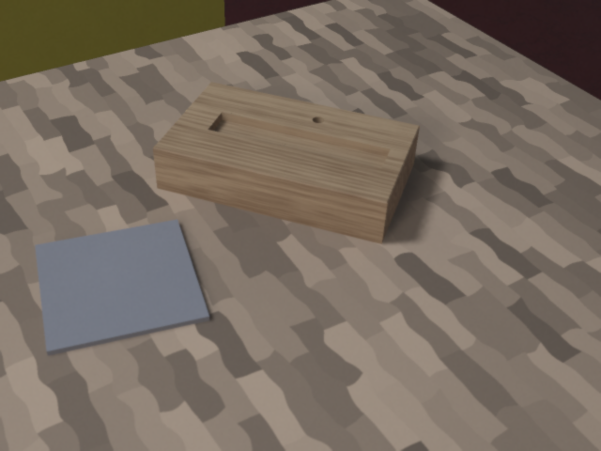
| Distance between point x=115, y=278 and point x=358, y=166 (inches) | 5.2 |
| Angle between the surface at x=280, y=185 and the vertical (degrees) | 0 |
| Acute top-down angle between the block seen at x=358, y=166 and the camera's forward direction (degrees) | 73 |
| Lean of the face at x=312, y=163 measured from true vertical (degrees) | 90 |
